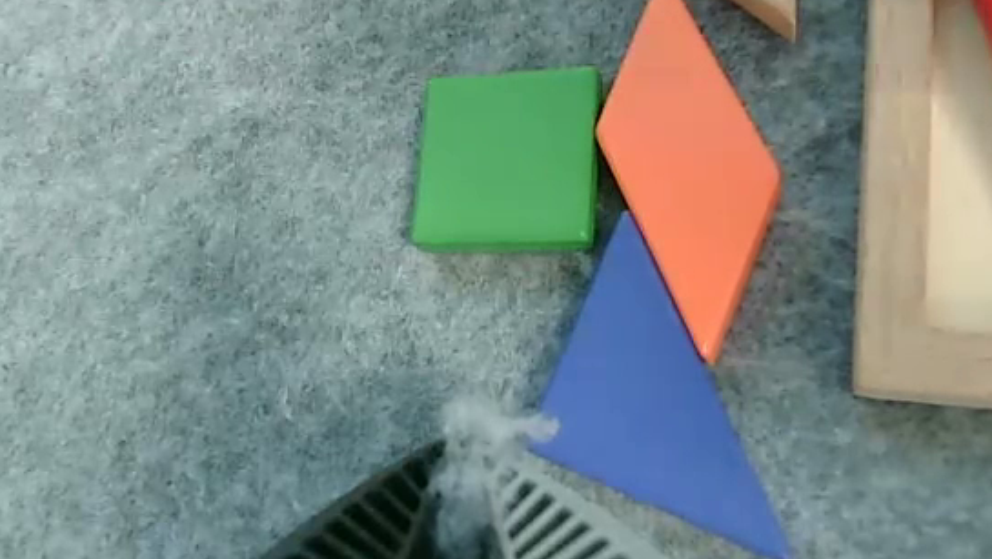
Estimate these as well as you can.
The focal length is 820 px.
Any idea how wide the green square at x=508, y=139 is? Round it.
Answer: My estimate is 4 cm.
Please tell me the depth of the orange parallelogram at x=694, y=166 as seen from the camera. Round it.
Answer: Maybe 15 cm.
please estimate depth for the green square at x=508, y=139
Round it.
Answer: It's 16 cm away.
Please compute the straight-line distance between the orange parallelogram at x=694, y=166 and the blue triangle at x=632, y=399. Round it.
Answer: About 4 cm, straight-line.
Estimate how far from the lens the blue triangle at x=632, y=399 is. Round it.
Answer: About 14 cm from the camera.
